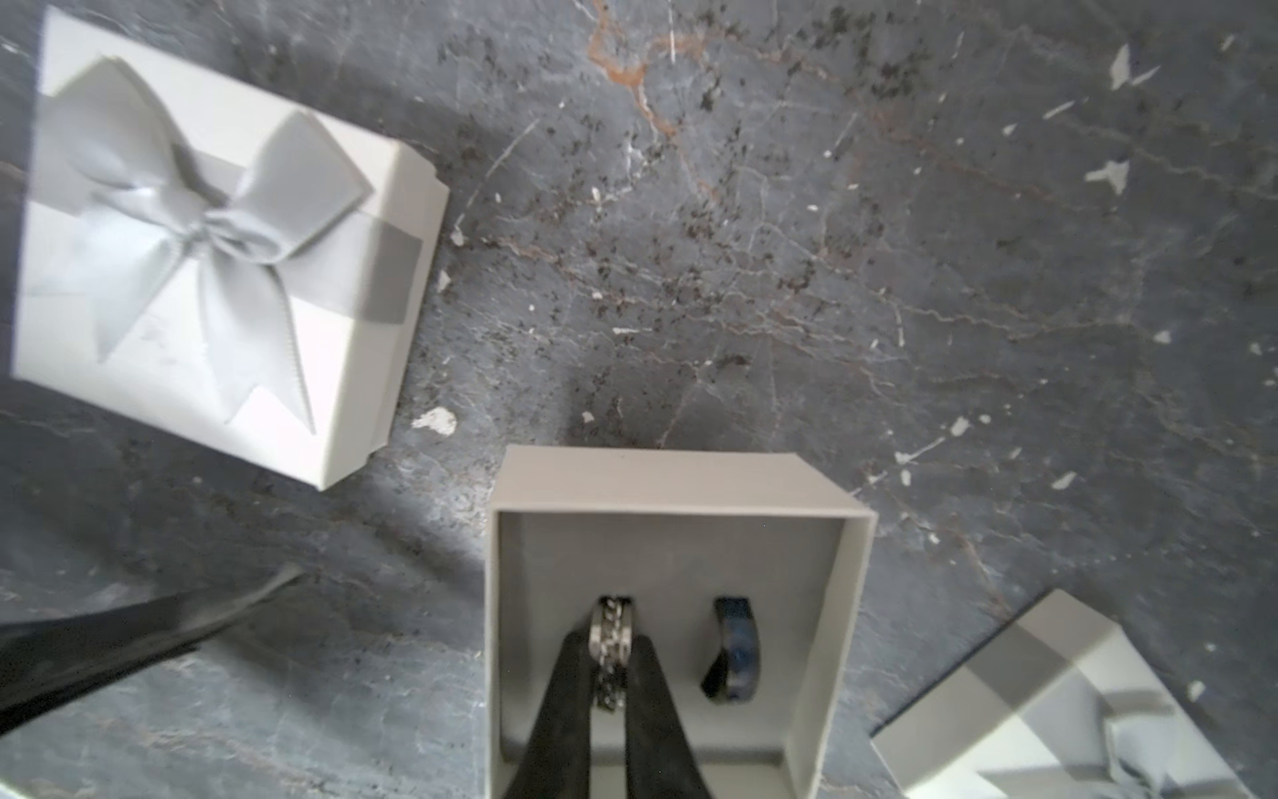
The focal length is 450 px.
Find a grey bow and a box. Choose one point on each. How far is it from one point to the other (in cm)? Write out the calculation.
Grey bow: pixel (148, 223), depth ≈ 9.2 cm
Box: pixel (357, 306), depth ≈ 9.5 cm
Difference in the image plane ≈ 4.4 cm
Depth difference = 9.5 − 9.2 = 0.3 cm
Total distance = √(difference in the image plane² + depth difference²) = √(4.4² + 0.3²) = 4.4 cm
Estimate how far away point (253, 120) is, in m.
0.09
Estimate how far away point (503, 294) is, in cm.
12.9
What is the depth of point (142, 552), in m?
0.14
